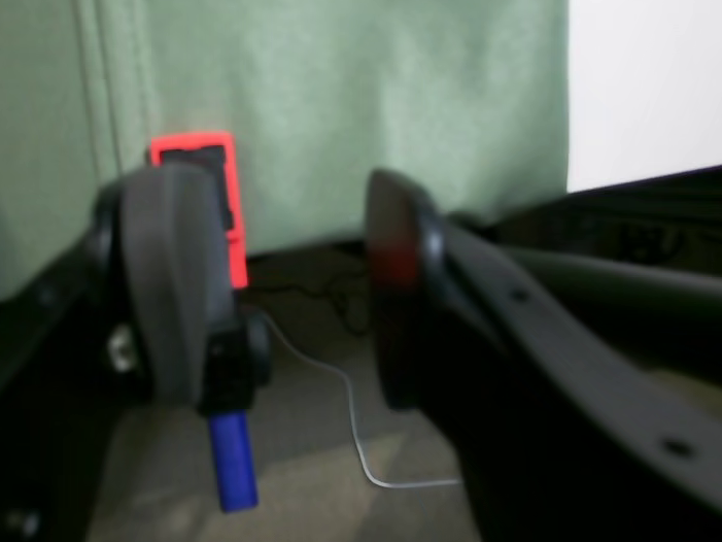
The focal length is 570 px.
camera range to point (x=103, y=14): 0.173 m
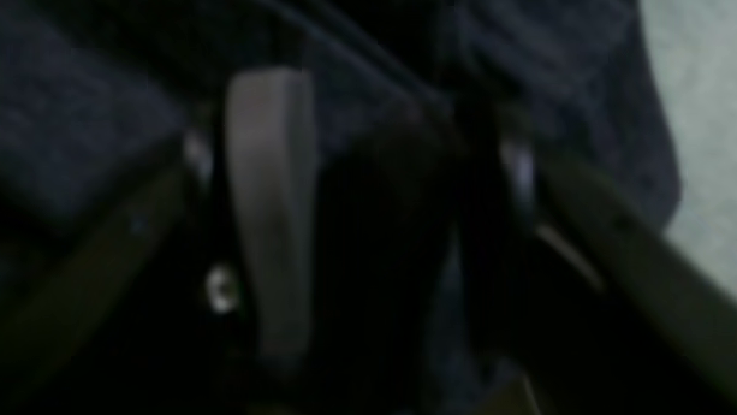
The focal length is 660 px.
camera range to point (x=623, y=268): 0.072 m
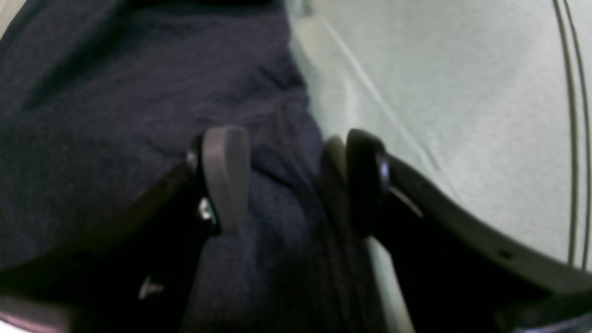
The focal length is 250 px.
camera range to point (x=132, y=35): 0.138 m
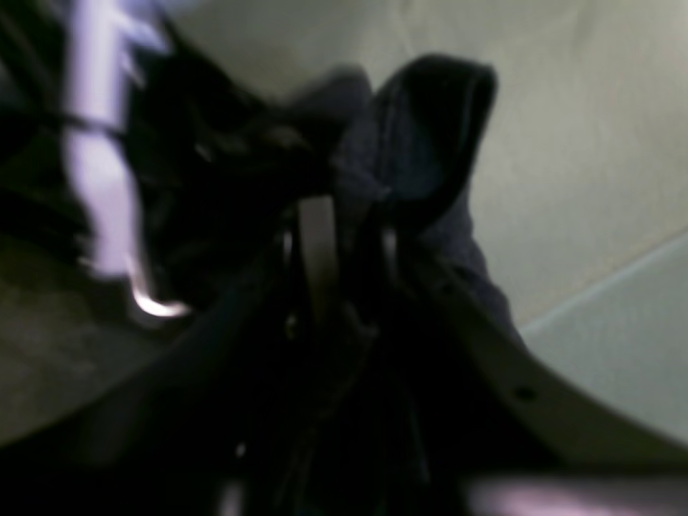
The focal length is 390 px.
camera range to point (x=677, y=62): 0.248 m
